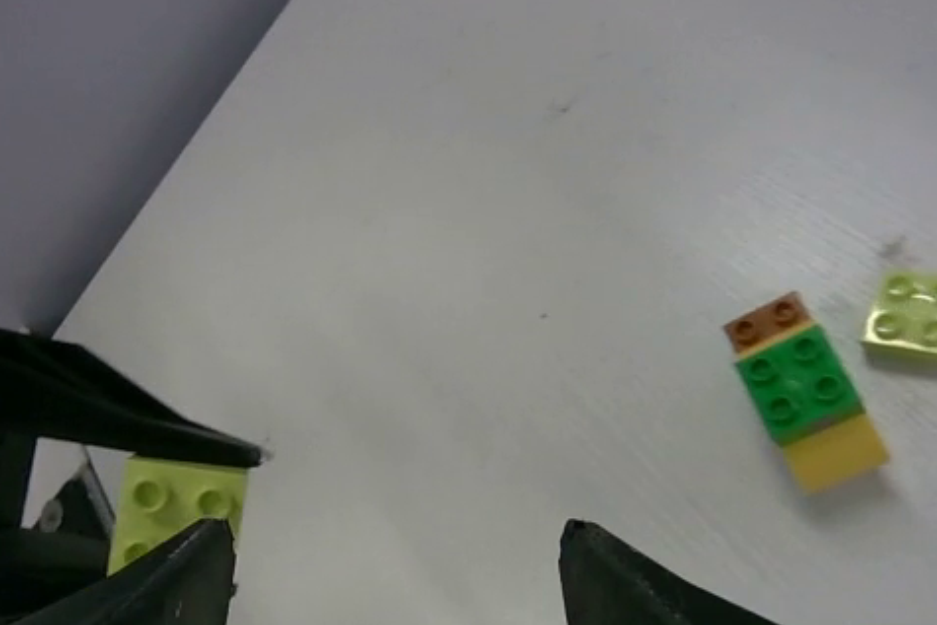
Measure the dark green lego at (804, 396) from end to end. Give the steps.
True size ≈ 3.4 cm
Endpoints: (778, 341), (819, 429)
Size in pixels = √((819 - 778)² + (429 - 341)²) = 97 px
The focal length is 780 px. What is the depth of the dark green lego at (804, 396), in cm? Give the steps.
Depth = focal length · true size / size in pixels = 780 · 3.4 / 97 = 27.3 cm
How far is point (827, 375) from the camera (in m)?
0.26
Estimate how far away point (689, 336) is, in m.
0.36
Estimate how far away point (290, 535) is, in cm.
47.6
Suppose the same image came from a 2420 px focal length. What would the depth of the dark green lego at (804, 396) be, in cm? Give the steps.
Depth = focal length · true size / size in pixels = 2420 · 3.4 / 97 = 84.8 cm
